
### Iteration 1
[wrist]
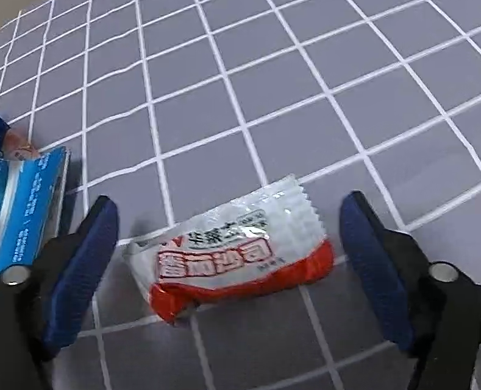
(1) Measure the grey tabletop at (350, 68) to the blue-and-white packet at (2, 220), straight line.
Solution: approximately 16.8 cm
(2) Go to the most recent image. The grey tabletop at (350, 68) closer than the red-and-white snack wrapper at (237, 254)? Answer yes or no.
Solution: no
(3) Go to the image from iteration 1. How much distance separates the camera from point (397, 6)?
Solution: approximately 16.1 cm

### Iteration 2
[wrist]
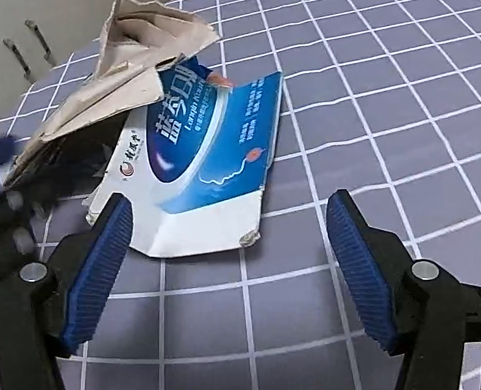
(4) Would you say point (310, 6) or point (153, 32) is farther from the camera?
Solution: point (310, 6)

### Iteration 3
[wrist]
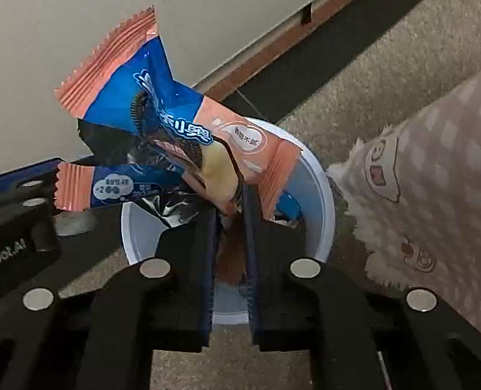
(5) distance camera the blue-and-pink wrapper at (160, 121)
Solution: approximately 12.6 cm
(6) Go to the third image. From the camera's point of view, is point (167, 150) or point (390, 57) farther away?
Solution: point (390, 57)
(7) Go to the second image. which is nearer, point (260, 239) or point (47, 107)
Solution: point (260, 239)
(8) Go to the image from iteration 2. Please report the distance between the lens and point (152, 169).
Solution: approximately 18.2 cm
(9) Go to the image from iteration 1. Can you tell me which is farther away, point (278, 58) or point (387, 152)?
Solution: point (278, 58)
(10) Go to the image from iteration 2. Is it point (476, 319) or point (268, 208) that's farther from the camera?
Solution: point (268, 208)
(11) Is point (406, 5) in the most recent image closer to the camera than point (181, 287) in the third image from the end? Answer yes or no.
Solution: no
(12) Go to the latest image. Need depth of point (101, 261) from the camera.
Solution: approximately 71.5 cm
